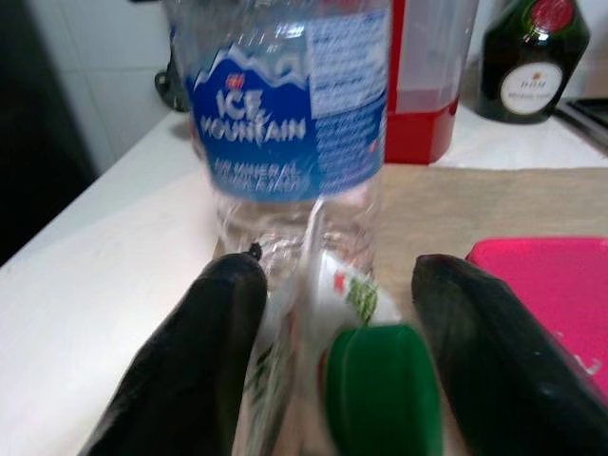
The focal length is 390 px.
Next, the distance between the green cap at x=379, y=385 and the spot at pixel x=55, y=270. Measure in centimeters. No need to be exact. Say it as you would aloud.
Twenty-five centimetres
Find out if the spot at pixel x=236, y=137 is farther than 20 centimetres from the camera
No
Report the depth value at the spot at pixel x=530, y=82. Measure in centimeters. No need to be exact. Say it as you would aloud.
Thirty-eight centimetres
the depth at the green cap at x=379, y=385? Measure in centimeters. No need to be exact. Say it as you would aloud.
Eight centimetres
Say the depth of the spot at pixel x=586, y=349. Measure in centimeters. No need to be exact. Say it as you would aloud.
Twelve centimetres
